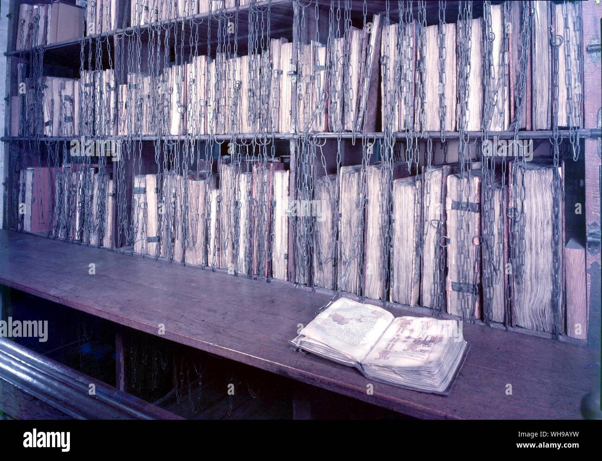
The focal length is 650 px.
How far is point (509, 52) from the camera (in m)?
1.58
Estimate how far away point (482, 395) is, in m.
1.34
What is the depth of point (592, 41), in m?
1.48
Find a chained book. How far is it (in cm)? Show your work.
Pixel: (388, 344)
Edge pixels: (305, 326), (463, 362)
Size in pixels = sqrt((463 - 305)^2 + (362 - 326)^2) = 162 px
Real size: about 37.0 cm
Depth = focal length * real size / size in pixels = 650 * 37.0 / 162 = 148.5 cm
